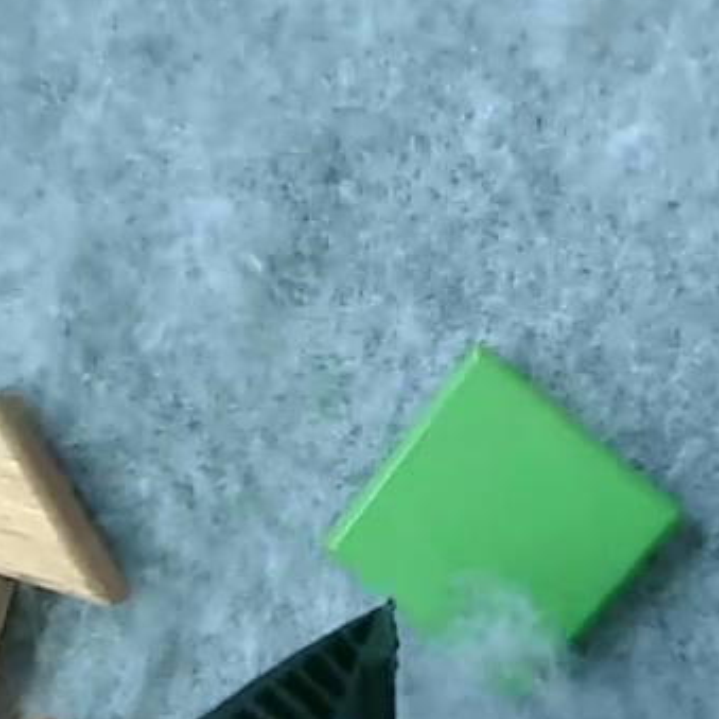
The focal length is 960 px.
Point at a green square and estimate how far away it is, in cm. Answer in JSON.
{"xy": [499, 497], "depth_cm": 13.0}
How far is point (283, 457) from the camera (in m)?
0.135
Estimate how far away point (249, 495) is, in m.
0.137
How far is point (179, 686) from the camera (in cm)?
14.3
